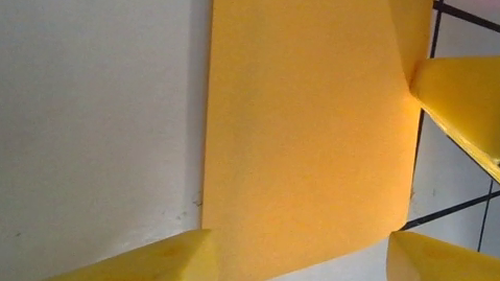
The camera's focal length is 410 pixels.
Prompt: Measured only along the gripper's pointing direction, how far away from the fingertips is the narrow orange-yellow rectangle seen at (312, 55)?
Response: 53 mm

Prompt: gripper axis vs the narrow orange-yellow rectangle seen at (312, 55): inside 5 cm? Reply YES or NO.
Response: YES

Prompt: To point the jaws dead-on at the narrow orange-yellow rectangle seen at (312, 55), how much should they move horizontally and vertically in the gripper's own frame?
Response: right by 4 mm, then up by 27 mm

